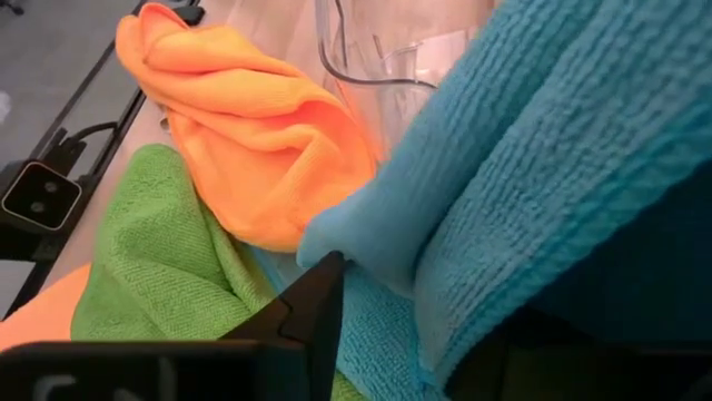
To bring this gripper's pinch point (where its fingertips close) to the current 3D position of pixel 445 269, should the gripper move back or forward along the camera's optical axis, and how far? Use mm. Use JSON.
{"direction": "back", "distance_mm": 28}

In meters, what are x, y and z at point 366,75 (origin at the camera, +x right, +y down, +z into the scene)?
(0.012, -0.104, 0.295)

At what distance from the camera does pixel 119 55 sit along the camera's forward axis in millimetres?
328

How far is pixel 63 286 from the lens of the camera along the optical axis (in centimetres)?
25.6

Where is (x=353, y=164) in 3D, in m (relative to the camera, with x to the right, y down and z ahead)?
(0.001, -0.024, 0.233)

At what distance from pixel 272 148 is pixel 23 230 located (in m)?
0.200

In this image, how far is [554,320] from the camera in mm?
65

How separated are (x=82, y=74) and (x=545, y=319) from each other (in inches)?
109.73

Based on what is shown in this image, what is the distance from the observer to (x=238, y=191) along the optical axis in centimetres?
24.6

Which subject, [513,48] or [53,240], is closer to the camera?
[513,48]

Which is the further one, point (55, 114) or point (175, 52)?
point (55, 114)

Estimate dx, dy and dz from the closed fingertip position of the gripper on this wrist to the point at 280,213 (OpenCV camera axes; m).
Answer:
(-0.051, -0.012, 0.099)

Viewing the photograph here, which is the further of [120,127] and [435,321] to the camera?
[120,127]

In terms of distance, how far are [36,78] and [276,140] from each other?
292.6 cm

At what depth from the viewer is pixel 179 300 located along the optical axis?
0.183 m

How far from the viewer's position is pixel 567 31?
61 mm

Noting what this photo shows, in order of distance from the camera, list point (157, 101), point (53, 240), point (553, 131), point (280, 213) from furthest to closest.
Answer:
1. point (157, 101)
2. point (53, 240)
3. point (280, 213)
4. point (553, 131)

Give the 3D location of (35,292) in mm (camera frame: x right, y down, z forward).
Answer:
(-244, 70, 276)

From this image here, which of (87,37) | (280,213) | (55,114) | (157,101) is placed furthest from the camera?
(87,37)

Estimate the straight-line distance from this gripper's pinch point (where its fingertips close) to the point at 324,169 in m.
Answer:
0.121

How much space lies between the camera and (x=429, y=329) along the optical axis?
0.089m

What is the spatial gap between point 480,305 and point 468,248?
12 mm

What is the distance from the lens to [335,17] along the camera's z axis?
1.138ft

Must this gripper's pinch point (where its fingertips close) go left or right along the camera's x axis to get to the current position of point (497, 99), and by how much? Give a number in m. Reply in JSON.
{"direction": "right", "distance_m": 0.018}

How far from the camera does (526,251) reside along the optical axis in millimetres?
64

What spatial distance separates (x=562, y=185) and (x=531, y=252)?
0.013 metres

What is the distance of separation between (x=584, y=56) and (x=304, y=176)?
17.3 cm
